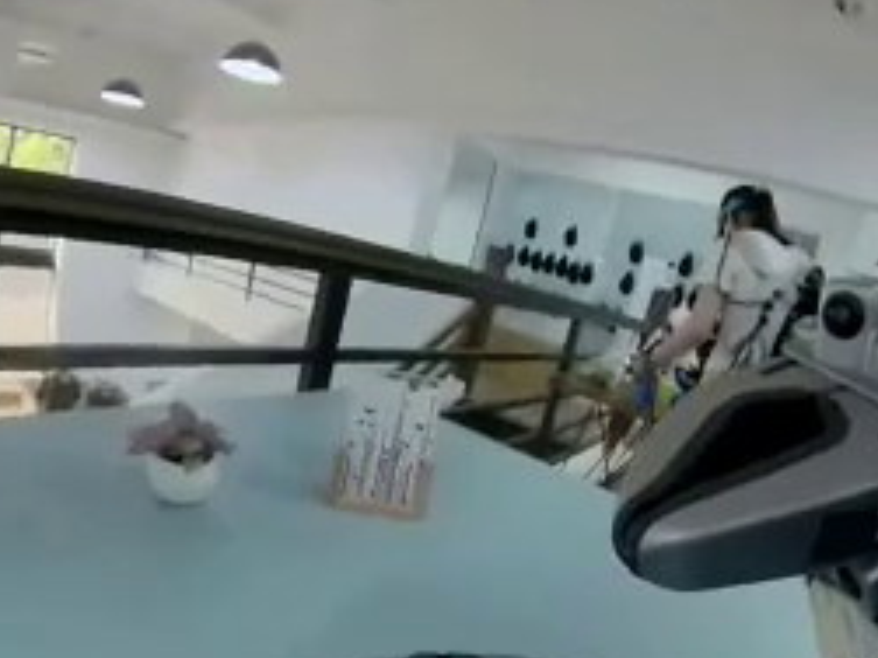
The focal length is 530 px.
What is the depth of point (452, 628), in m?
0.387
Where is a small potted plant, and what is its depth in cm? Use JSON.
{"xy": [180, 456], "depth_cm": 42.1}
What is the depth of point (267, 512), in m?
0.475
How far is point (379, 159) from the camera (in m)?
4.900
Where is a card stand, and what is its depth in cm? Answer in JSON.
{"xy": [386, 449], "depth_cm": 53.8}
